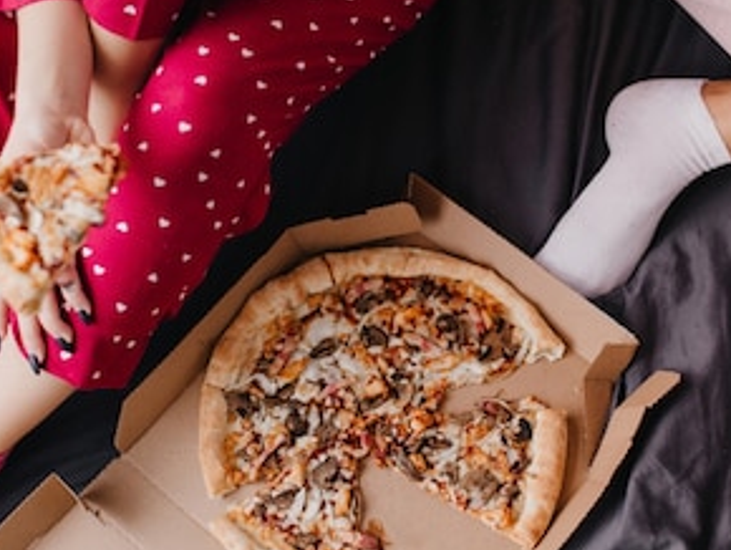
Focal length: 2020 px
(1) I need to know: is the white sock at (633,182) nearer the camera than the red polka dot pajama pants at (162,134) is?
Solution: no
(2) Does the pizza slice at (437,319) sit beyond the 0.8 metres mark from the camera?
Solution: yes
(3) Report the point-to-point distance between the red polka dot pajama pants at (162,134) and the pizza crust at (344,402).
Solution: Best guess: 0.32 metres.
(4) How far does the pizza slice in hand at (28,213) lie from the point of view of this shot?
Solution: Somewhere near 1.32 metres.
